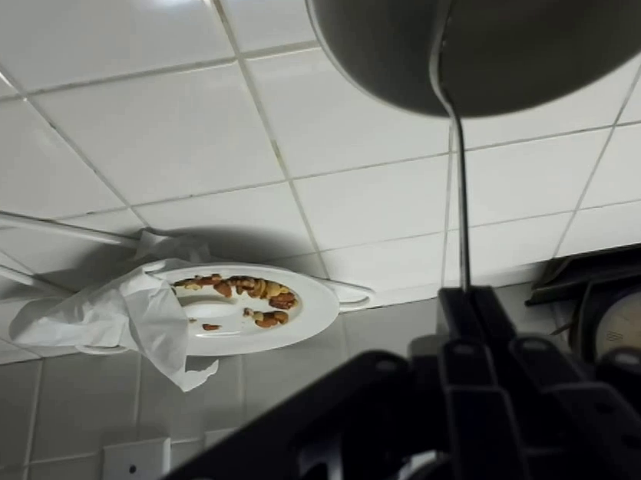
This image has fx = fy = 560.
1. Need to know how much deeper the spot at pixel [170, 20] is than the spot at pixel [558, 392].
~0.175 m
2. Need to know how much deeper the spot at pixel [6, 61] is than the spot at pixel [445, 406].
~0.196 m
3. Need to know how much deeper the spot at pixel [285, 195] is than the spot at pixel [575, 76].
~0.167 m
4. Say how far the spot at pixel [445, 406] is from the spot at pixel [170, 20].
~0.240 m
5. Work out how far the spot at pixel [281, 426] is from the camera's viewpoint.
~0.100 m
